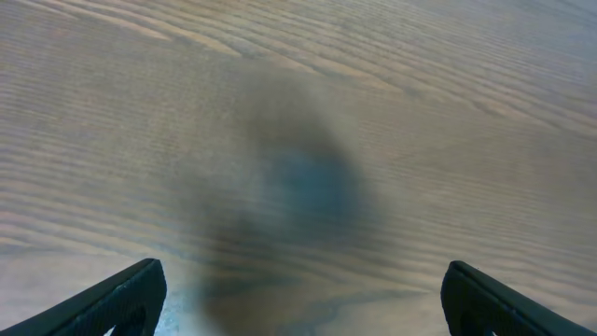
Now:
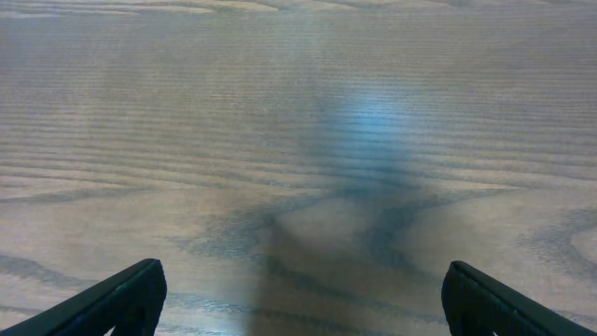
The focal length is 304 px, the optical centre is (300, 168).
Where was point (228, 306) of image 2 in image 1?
out of view
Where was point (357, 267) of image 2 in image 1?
out of view
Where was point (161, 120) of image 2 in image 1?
[86, 165]
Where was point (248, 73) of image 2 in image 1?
[197, 125]
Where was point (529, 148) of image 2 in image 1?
[444, 253]
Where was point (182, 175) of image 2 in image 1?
[102, 237]
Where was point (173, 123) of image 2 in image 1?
[100, 171]
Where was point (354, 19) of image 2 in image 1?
[316, 86]
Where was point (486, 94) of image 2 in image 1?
[419, 193]
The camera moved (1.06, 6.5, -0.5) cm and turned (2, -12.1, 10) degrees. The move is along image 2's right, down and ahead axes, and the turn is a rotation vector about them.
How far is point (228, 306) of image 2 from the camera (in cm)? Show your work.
In image 1: out of view, so can't triangulate
Depth ≈ 18.1 cm
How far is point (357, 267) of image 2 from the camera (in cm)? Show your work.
In image 1: out of view, so can't triangulate
Depth ≈ 18.7 cm
